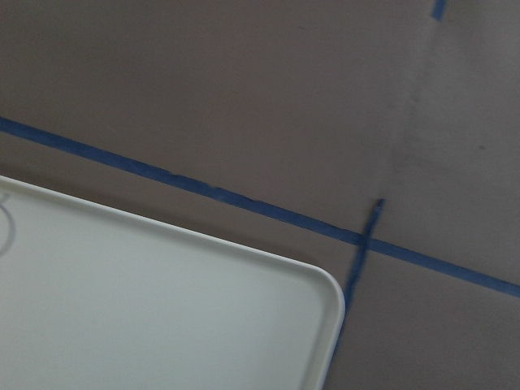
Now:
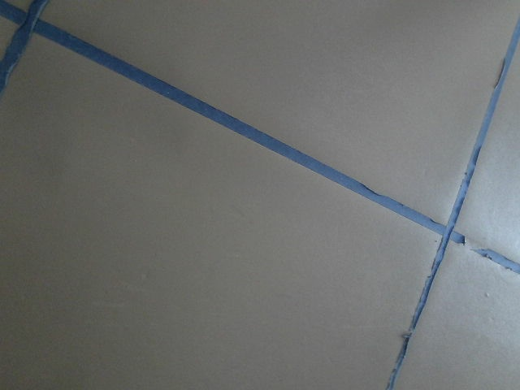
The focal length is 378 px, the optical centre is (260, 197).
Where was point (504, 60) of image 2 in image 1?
out of view
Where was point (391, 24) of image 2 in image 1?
out of view
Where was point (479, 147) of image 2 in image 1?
out of view
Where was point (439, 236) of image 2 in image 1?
out of view
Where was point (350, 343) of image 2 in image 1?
out of view
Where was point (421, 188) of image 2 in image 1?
out of view
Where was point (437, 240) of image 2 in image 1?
out of view
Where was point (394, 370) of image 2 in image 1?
out of view
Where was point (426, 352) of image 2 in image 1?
out of view
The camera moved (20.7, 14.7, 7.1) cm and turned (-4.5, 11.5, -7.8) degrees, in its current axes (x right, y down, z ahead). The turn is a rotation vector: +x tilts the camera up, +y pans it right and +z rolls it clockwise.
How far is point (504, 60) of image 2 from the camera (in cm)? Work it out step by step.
In image 1: out of view, so can't triangulate
Depth by eye: about 39.7 cm
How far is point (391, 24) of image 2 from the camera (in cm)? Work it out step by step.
In image 1: out of view, so can't triangulate
Depth by eye: about 34.8 cm
